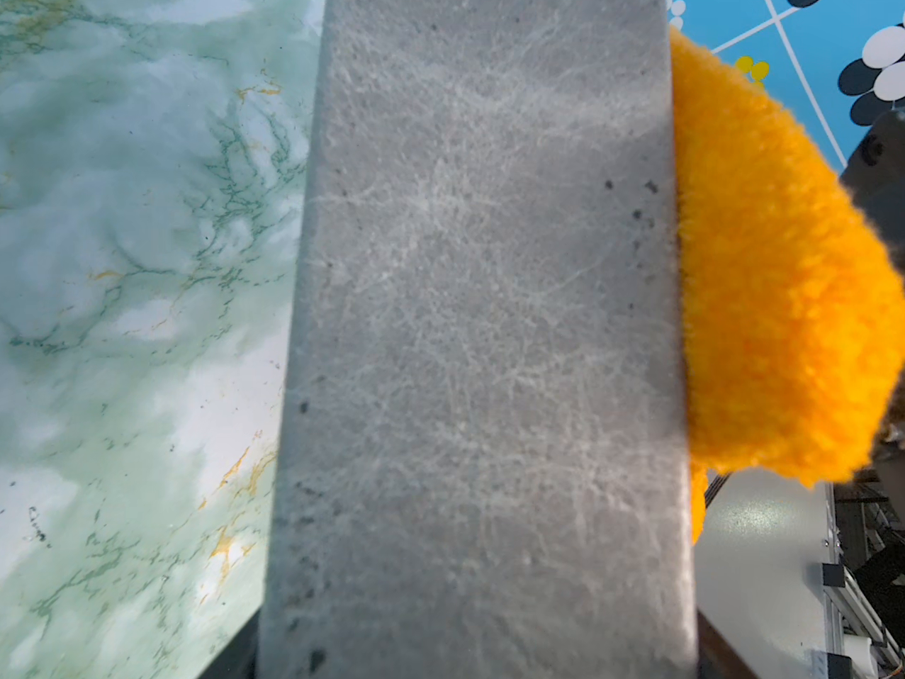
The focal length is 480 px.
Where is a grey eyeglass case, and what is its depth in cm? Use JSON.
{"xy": [480, 345], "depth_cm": 7.5}
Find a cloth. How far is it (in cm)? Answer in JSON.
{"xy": [782, 288], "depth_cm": 6.4}
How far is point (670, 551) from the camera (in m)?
0.071
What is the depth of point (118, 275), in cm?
20.4
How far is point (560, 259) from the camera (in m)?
0.078
